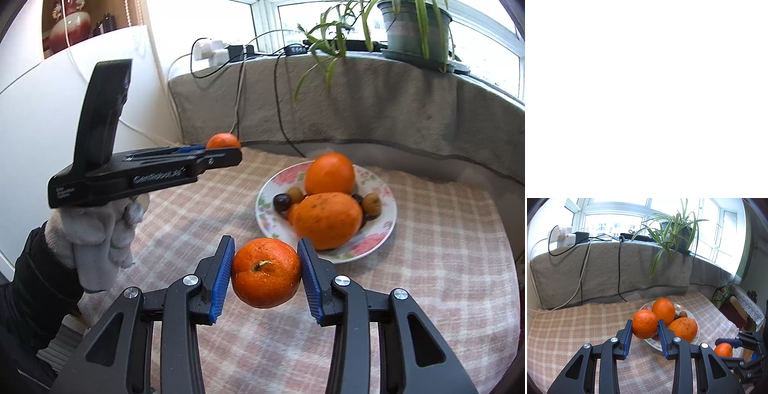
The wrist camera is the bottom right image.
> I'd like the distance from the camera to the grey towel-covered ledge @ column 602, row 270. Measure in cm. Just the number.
24.7
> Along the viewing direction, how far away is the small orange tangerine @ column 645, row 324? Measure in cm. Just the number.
10.0
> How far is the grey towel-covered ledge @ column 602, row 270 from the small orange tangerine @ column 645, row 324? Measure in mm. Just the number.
224
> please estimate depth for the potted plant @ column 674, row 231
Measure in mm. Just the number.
177
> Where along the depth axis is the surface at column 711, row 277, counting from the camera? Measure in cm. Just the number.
48.6
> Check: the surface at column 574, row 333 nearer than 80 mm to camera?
No.
